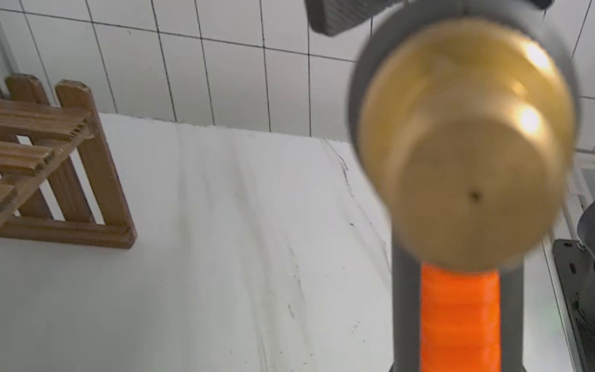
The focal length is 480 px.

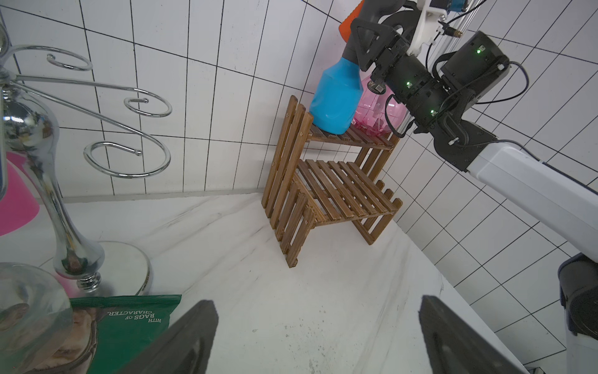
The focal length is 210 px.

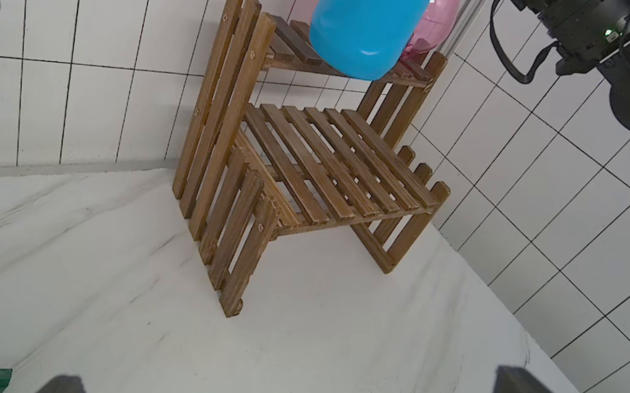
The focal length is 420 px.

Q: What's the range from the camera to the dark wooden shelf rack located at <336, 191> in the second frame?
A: That's 19.9 in.
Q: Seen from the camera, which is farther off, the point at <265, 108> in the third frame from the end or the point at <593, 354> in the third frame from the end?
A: The point at <265, 108> in the third frame from the end, I'd say.
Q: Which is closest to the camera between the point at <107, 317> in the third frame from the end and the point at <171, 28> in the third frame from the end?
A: That's the point at <107, 317> in the third frame from the end.
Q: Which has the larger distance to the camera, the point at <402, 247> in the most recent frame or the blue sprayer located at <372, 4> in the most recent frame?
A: The point at <402, 247> in the most recent frame, I'd say.
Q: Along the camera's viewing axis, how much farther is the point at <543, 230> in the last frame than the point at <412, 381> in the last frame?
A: 7.2 in behind.
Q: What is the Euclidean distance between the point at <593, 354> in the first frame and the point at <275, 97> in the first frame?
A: ~19.5 in
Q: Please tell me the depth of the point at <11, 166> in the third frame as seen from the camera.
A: 19.5 in or so.
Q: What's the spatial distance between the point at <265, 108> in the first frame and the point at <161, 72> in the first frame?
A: Roughly 5.2 in.
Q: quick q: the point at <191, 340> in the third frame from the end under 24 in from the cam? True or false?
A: true
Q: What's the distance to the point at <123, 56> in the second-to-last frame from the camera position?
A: The depth is 13.0 in.
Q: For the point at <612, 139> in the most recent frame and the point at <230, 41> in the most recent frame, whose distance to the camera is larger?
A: I think the point at <612, 139> in the most recent frame.
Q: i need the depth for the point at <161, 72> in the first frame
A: Estimated at 27.5 in.
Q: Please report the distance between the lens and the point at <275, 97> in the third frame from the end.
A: Somewhere near 27.3 in.
